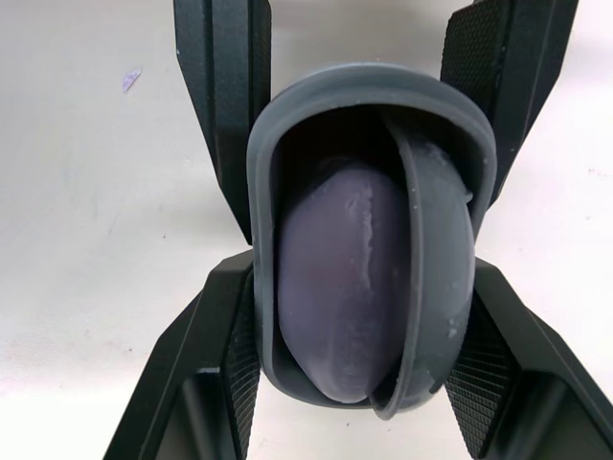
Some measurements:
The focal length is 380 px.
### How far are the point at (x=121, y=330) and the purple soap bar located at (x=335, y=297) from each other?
139 mm

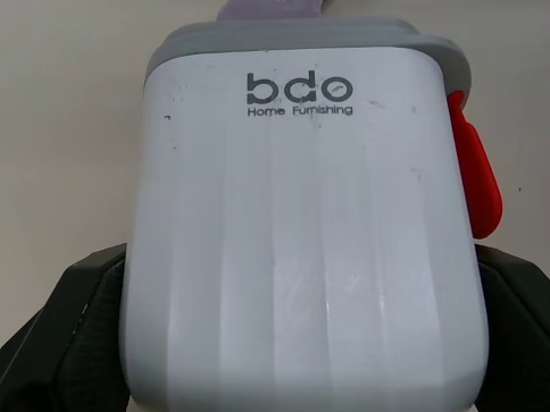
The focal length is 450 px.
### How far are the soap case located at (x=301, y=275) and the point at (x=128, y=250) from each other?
30 mm

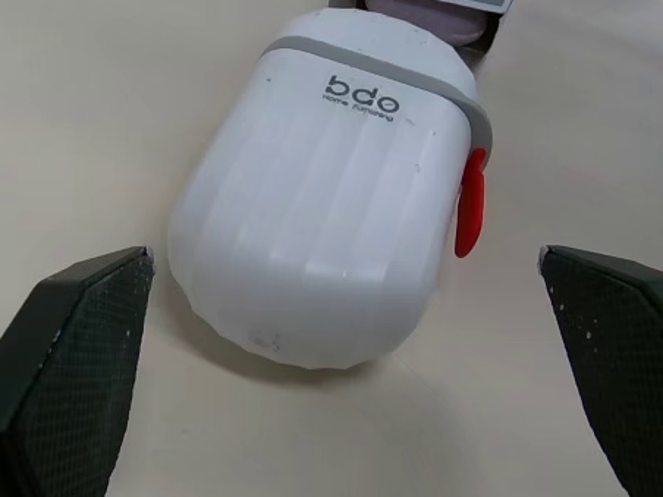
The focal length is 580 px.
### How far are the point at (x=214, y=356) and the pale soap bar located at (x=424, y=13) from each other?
157 mm

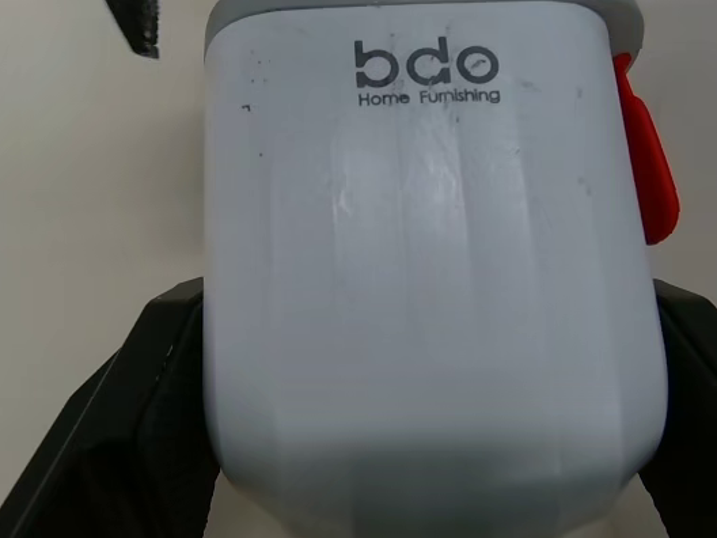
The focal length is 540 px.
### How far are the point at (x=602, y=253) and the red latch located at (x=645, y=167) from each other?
25 mm

